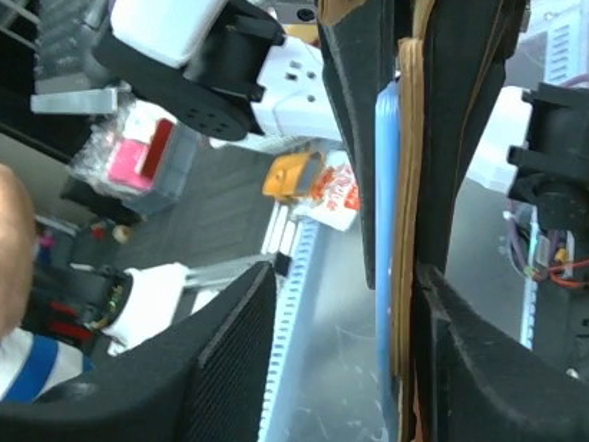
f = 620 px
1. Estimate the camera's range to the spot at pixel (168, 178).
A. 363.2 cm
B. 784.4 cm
A
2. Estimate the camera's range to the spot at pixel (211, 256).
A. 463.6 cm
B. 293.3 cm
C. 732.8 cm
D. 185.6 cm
B
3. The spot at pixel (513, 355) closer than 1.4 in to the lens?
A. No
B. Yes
A
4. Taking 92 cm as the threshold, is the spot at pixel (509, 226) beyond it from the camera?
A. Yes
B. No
B
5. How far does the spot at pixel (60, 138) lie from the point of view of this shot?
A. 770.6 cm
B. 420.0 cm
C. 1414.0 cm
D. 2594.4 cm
B
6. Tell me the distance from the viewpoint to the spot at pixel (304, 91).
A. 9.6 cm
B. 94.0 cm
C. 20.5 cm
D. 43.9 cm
D
